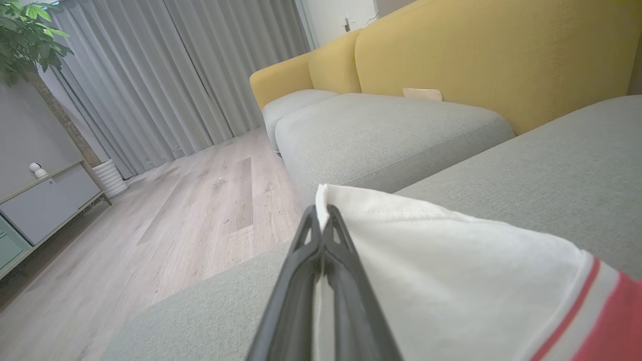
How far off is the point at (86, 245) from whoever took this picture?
1.64 metres
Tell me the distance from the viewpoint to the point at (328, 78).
1.98 metres
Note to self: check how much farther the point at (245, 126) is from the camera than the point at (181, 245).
2.28 metres
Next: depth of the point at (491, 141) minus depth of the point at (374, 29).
-0.60 metres
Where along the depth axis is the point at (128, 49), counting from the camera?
2.80 metres
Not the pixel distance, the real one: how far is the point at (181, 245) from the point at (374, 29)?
1.45 metres
